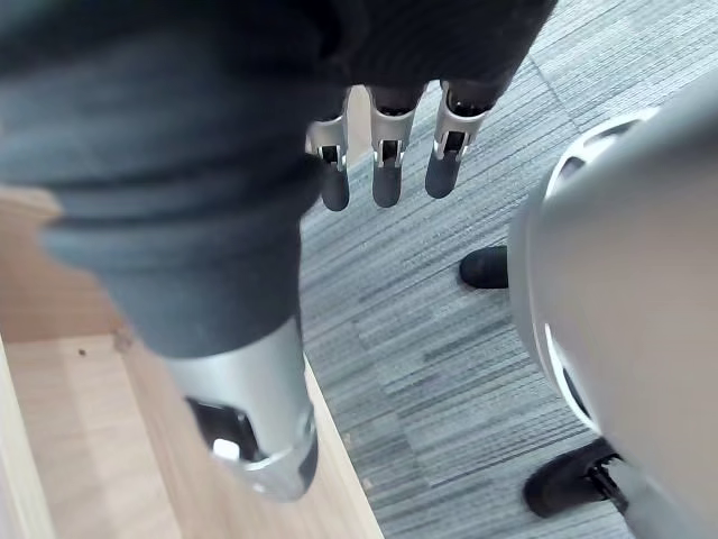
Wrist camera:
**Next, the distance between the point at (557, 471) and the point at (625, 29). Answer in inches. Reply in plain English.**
From the point at (557, 471) to the point at (625, 29) it is 26.8 inches.

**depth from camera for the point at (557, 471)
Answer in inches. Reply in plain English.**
The range from the camera to the point at (557, 471) is 20.1 inches.

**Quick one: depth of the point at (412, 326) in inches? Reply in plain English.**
The distance between the camera and the point at (412, 326) comes out to 23.6 inches.

